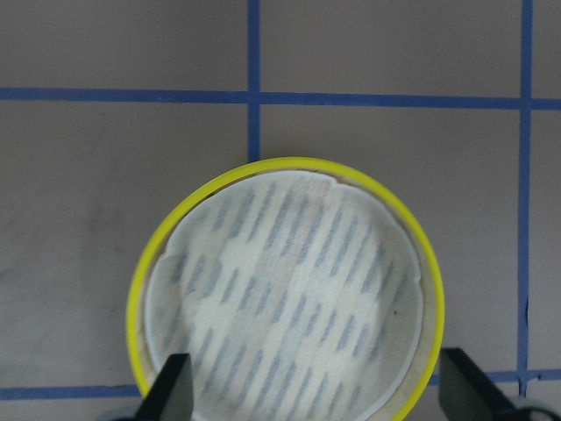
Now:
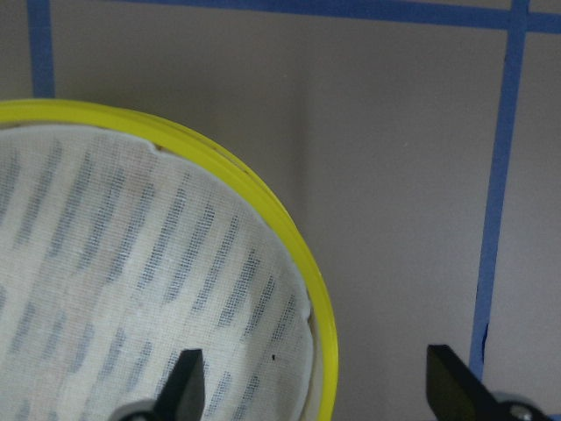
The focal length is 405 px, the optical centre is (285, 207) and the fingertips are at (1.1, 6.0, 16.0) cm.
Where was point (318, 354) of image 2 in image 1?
[427, 305]
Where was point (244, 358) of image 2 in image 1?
[377, 313]
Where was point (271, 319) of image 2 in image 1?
[393, 287]
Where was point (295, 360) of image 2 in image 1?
[409, 314]
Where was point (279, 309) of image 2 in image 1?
[398, 280]
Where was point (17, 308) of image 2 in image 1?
[246, 280]
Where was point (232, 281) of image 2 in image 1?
[370, 262]
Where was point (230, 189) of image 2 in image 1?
[374, 203]
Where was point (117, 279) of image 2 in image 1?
[304, 261]
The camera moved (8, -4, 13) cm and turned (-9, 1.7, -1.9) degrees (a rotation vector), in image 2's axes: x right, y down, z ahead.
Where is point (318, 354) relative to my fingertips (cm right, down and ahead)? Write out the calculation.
In image 1: (427, 305)
Lens distortion: small
Without the rotation = (427, 305) rotated by (9, -1.7, 1.9) degrees = (408, 243)
Parallax in y = 243 - 354 = -111 px
Pixels from centre = 243 - 207 = 36 px
Depth = (focal length * move down - pixels from centre * move ahead) / parallax = (405 * (-4) - 36 * 13) / (-111) = (-1620 - 468) / (-111) = -2088 / (-111) = 18.8 cm
Right of the camera = (x - centre x) * depth / focal length = (318 - 285) * 18.8 / 405 = 1.5 cm
Down from the camera = (y - centre y) * depth / focal length = (354 - 207) * 18.8 / 405 = 6.8 cm
From the fingertips = (right, down, depth) - fingertips = (1.5, 6.8, 18.8) - (1.1, 6.0, 16.0) = (0.4, 0.8, 2.8) cm
Would closing now pinch that exact spot? no
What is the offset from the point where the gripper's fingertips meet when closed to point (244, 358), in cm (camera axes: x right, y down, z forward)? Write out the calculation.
In image 1: (377, 313)
Lens distortion: small
Without the rotation = (377, 313) rotated by (9, -1.7, 1.9) degrees = (360, 249)
Parallax in x = 360 - 244 = 116 px
Pixels from centre = 360 - 285 = 75 px
Depth = (focal length * move right - pixels from centre * move ahead) / parallax = (405 * 8 - 75 * 13) / 116 = (3240 - 975) / 116 = 2265 / 116 = 19.5 cm
Right of the camera = (x - centre x) * depth / focal length = (244 - 285) * 19.5 / 405 = -2.0 cm
Down from the camera = (y - centre y) * depth / focal length = (358 - 207) * 19.5 / 405 = 7.3 cm
From the fingertips = (right, down, depth) - fingertips = (-2.0, 7.3, 19.5) - (1.1, 6.0, 16.0) = (-3.1, 1.3, 3.5) cm
Would closing now pinch that exact spot? no
